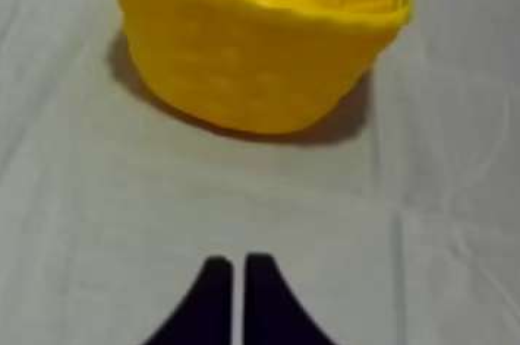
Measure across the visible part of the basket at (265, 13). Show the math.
Actual size ≈ 16.5 cm
Edges: (123, 15), (409, 15)
Size in pixels = 409 - 123 = 286 px
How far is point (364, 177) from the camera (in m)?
0.365
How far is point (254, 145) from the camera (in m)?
0.362
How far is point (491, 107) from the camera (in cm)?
45.2
